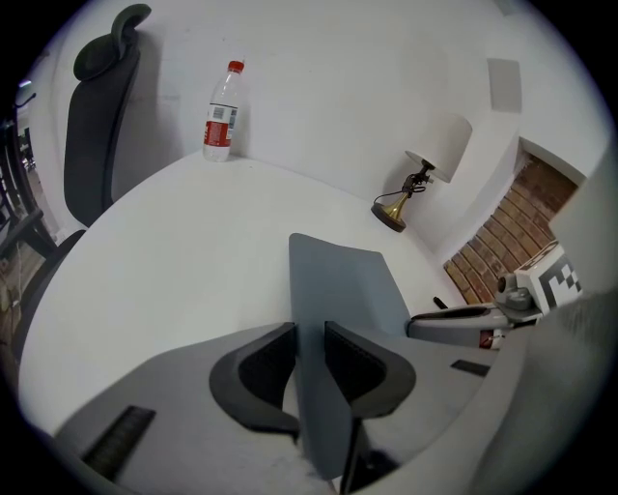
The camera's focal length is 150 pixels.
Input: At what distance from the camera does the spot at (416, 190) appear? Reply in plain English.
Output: The depth of the spot at (416, 190) is 367 millimetres.
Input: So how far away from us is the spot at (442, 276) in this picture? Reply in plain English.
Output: The spot at (442, 276) sits 348 millimetres from the camera.
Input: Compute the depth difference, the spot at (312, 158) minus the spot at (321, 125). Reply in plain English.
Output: Relative to the spot at (321, 125), the spot at (312, 158) is further back by 64 millimetres.
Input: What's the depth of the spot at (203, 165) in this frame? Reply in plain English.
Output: The spot at (203, 165) is at a depth of 250 millimetres.
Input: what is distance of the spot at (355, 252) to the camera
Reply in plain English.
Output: The camera sees the spot at (355, 252) at a depth of 189 millimetres.
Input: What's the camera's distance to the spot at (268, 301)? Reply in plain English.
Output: Relative to the camera, the spot at (268, 301) sits at a depth of 120 millimetres.
